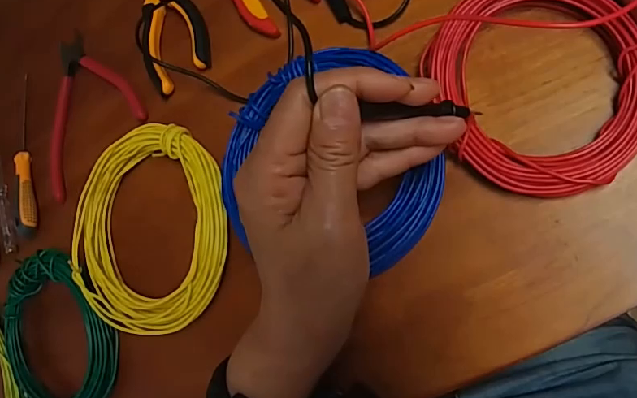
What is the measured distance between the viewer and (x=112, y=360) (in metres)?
0.35

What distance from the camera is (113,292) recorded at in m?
0.34

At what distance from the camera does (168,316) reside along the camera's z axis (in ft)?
1.03

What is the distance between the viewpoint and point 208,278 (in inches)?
12.22

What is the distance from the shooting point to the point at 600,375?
37.5cm

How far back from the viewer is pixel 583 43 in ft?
0.85

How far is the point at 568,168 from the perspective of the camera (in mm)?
240

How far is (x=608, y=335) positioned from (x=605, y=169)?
0.827ft

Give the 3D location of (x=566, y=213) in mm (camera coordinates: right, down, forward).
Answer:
(136, 8, 252)

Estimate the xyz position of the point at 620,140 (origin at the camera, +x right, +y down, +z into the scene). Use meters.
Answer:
(0.160, -0.033, 0.232)

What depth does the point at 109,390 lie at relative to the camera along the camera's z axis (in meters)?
0.35

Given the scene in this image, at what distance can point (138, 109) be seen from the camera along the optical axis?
36.4cm

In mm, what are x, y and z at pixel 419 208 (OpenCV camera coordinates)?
(56, 5, 272)

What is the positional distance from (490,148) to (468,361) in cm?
12.1

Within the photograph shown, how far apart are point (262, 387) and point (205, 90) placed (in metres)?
0.21
